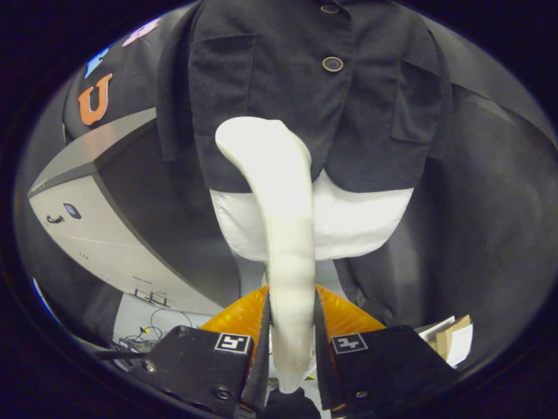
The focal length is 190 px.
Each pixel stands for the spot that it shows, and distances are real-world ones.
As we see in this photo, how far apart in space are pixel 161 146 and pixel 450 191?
68.9 centimetres

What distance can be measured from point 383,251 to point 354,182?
0.673 meters

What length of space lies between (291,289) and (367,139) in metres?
0.200

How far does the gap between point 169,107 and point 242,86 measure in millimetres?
106

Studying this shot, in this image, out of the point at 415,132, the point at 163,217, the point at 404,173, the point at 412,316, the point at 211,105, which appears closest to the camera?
the point at 211,105

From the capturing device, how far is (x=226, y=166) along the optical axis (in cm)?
20.4

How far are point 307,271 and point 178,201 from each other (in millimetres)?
264

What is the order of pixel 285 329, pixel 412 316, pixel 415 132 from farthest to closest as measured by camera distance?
1. pixel 412 316
2. pixel 415 132
3. pixel 285 329

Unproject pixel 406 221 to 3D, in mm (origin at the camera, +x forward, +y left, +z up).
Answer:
(614, -500, -52)

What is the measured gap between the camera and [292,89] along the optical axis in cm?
15.3

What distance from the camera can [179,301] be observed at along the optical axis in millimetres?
418

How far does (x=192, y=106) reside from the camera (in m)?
0.153

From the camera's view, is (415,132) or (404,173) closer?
(415,132)

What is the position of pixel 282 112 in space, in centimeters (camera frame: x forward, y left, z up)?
(17.0, -0.1, 11.6)

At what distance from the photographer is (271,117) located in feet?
0.569

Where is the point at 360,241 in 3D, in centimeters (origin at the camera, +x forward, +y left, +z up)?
(30.1, -14.0, -6.5)

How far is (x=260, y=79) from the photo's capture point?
0.472ft

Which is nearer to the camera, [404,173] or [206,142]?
[206,142]

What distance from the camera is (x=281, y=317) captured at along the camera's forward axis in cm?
10.1

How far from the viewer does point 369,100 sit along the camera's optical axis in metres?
0.160

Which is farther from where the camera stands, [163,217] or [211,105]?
[163,217]

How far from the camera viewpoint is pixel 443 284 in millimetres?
403

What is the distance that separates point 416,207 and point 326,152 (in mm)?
572
